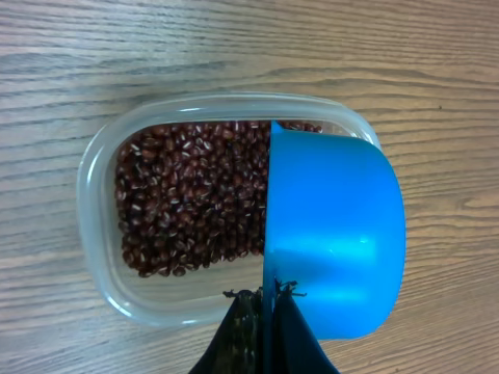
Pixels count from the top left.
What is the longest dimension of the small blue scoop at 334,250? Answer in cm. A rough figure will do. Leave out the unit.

7

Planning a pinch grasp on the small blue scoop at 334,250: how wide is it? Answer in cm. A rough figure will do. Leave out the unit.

4

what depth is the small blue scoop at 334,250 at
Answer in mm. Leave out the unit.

98

